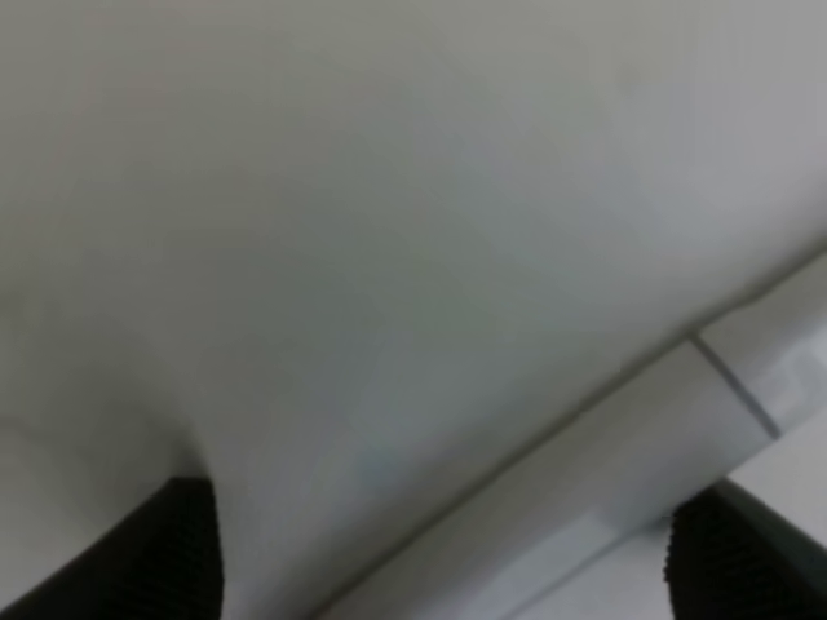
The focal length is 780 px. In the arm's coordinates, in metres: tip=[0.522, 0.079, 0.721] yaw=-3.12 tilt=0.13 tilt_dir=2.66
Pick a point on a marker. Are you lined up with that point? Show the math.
Marker: at (607, 485)
Spot straight below the gripper: (439, 495)
Offset right in the picture ~ 0.027 m
Offset up in the picture ~ -0.001 m
Picture right, in the arm's axes = (cos(yaw), sin(yaw)) = (cos(-3.12), sin(-3.12)) = (-1.000, -0.022)
Picture up, in the arm's axes = (-sin(yaw), cos(yaw)) = (0.022, -1.000)
Move = offset right * picture right + offset up * picture up = 0.027 * (-1.000, -0.022) + (-0.001) * (0.022, -1.000) = (-0.027, 0.000) m
Target = tip + move = (0.522, 0.079) + (-0.027, 0.000) = (0.495, 0.079) m
Distance to move = sqrt((-0.027)**2 + 0.000**2) = 0.027 m
Lined up (within 0.02 m)? 0.027 >= 0.02, so no
